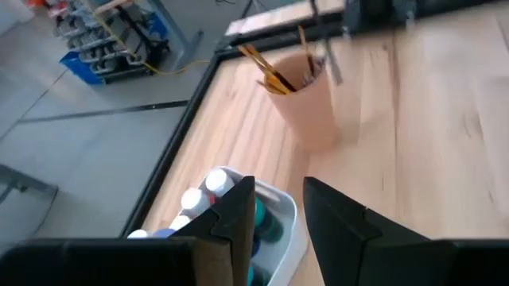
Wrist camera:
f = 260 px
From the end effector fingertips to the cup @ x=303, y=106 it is 8.3 inches.
